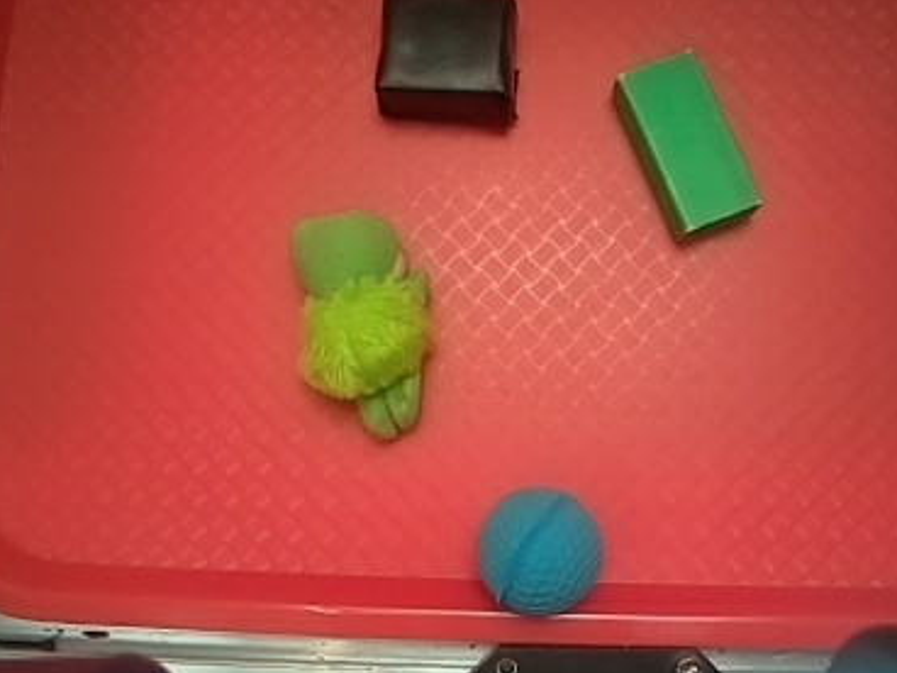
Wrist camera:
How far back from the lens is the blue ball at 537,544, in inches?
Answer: 9.8 in
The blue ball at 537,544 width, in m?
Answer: 0.038 m
